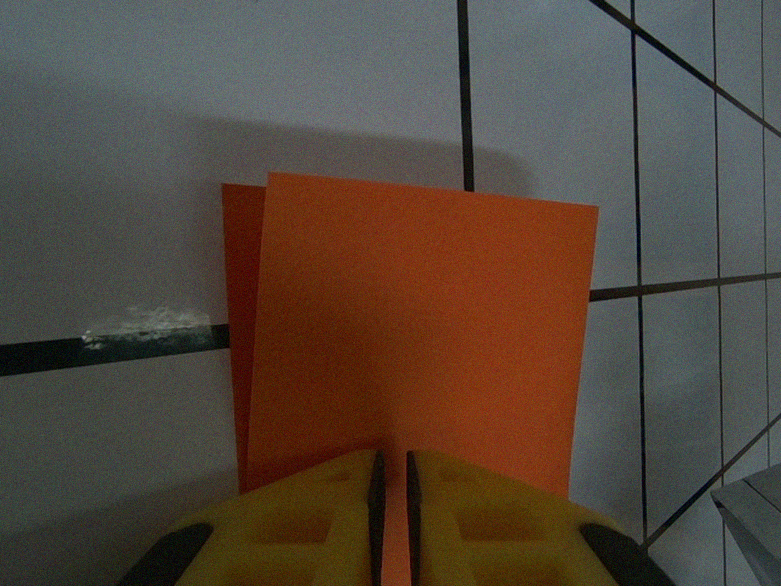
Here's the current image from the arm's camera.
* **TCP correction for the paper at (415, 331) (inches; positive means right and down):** (0, -1)
